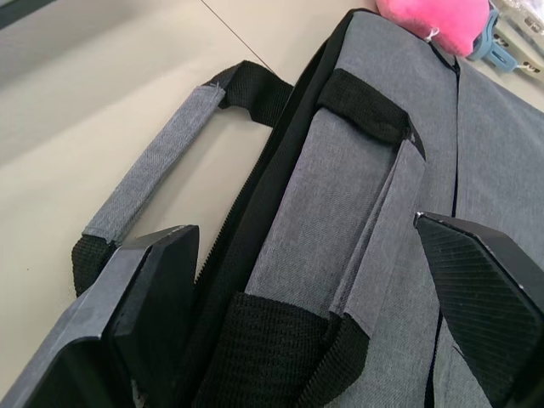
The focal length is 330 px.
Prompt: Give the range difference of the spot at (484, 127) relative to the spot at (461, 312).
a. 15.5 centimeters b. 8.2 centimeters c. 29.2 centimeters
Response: a

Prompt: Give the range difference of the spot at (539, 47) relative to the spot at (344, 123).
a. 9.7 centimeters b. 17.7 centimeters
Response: b

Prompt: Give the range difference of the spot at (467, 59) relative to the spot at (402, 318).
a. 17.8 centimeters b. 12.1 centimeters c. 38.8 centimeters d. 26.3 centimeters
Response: a

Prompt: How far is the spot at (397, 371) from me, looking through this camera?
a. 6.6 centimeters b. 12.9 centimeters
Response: b

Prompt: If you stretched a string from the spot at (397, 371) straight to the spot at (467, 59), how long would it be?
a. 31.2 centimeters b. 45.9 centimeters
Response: a

